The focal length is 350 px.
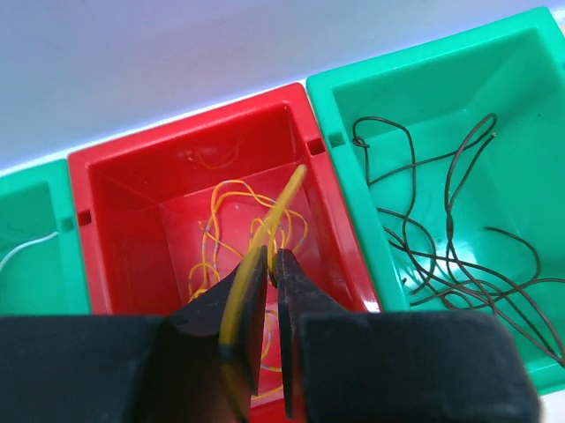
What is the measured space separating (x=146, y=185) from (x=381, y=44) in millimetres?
179

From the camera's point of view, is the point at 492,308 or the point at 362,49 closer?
the point at 492,308

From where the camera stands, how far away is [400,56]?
16.0 centimetres

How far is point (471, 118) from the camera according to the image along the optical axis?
223mm

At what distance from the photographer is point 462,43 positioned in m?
0.159

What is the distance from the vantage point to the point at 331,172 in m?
0.152

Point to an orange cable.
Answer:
(281, 204)

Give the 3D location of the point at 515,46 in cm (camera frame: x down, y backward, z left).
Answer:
(-8.3, -16.6, -11.2)

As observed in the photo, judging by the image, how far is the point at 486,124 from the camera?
21.1cm

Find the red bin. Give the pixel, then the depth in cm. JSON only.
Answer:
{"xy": [124, 229], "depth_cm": 17.7}

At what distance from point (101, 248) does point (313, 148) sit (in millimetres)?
106

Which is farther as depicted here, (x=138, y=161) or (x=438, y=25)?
(x=438, y=25)

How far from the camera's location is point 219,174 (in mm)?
213

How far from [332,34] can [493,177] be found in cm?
13.5

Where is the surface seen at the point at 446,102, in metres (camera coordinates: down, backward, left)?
(-0.069, -0.207, -0.097)

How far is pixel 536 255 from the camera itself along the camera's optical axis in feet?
0.658

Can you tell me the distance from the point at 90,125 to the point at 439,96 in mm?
223

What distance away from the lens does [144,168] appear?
0.586ft

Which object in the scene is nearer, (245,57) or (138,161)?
(138,161)
